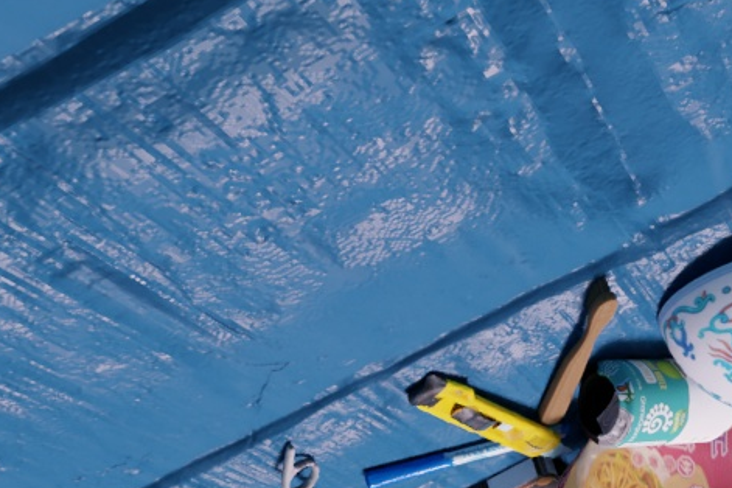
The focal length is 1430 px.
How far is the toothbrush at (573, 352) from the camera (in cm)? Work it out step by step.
Opposite edges: (608, 283), (547, 425)
Actual size across the line of sight ~ 9.3 cm
Size in the image = sqrt((608 - 547)**2 + (425 - 283)**2) = 155 px
Depth = focal length * actual size / size in the image = 1430 * 9.3 / 155 = 85.8 cm
